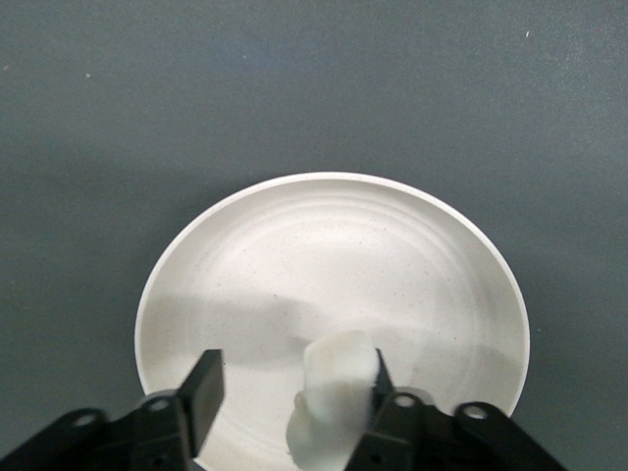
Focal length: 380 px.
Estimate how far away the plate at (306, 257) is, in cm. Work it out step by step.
Real size ≈ 18.9 cm
Edges: (138, 362), (507, 266)
Size in the image = √((507 − 138)² + (362 − 266)²) = 381 px
Distance = focal length × real size / size in the image = 380 × 18.9 / 381 = 18.9 cm
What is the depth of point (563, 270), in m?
0.204
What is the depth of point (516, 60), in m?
0.174
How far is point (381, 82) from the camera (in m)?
0.179
